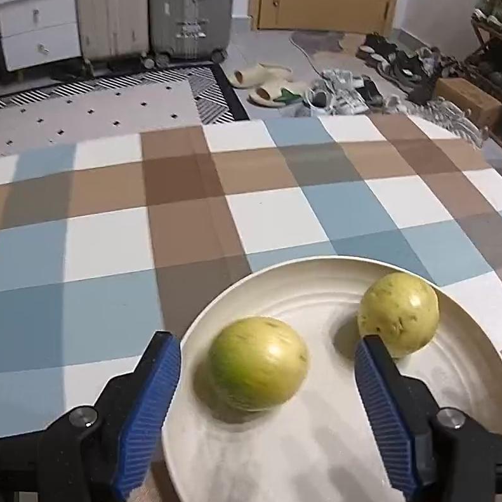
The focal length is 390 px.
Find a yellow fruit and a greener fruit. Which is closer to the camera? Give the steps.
Yellow fruit: pixel (399, 313), depth: about 19.1 cm
Greener fruit: pixel (257, 364), depth: about 16.6 cm
Compare the depths: 16.6 < 19.1
Closer: greener fruit
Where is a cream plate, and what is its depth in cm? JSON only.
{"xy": [482, 350], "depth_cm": 20.7}
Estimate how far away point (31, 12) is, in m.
1.09
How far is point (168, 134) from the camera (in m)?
0.36
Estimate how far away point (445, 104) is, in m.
1.25
